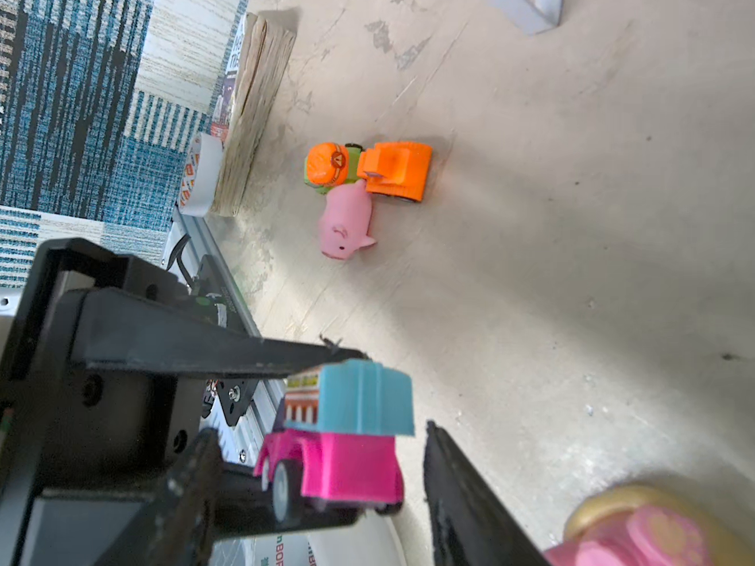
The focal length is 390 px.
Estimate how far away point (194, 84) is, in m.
0.61
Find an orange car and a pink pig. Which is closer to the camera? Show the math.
Orange car: at (393, 166), depth ≈ 21.4 cm
Pink pig: at (347, 216), depth ≈ 24.1 cm
Compare the depths: 21.4 < 24.1
Answer: orange car
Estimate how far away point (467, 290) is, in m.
0.19
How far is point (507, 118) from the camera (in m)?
0.19
